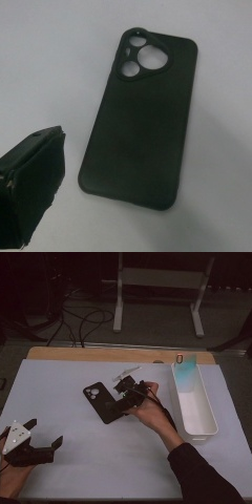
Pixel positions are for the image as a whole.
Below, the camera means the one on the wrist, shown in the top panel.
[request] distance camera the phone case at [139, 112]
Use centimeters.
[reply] 19.5 centimeters
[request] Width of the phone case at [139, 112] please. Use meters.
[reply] 0.076 meters
